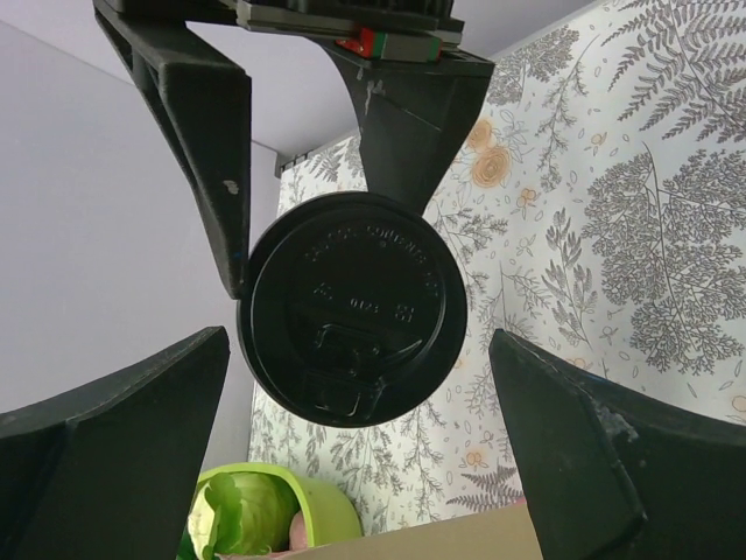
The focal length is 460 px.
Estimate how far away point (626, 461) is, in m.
0.074
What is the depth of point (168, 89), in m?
0.115
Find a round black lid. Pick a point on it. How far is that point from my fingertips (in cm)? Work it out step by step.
Where the fingertips would meet: pixel (359, 339), depth ~ 14.9 cm
Round black lid: pixel (353, 306), depth ~ 16.5 cm
Forward = object depth - fingertip depth = 16.5 - 14.9 = 1.6 cm
Right of the fingertips ~ -0.2 cm
Down from the fingertips ~ -1.0 cm
Distance = sqrt(forward**2 + right**2 + down**2) = sqrt(1.6**2 + (-0.2)**2 + (-1.0)**2) = 1.9 cm
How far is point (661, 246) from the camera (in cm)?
30.2
